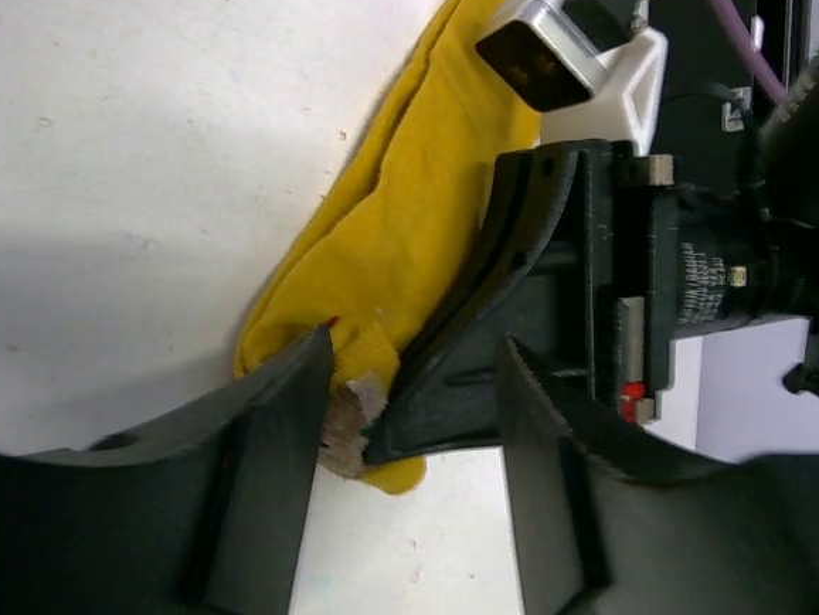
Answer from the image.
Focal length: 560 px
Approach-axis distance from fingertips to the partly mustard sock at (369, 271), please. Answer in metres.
The remaining forward travel before the fingers are even with the partly mustard sock at (369, 271) is 0.039 metres.

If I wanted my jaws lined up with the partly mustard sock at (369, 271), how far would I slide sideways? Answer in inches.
The side offset from the fingertips to the partly mustard sock at (369, 271) works out to 0.6 inches to the left.

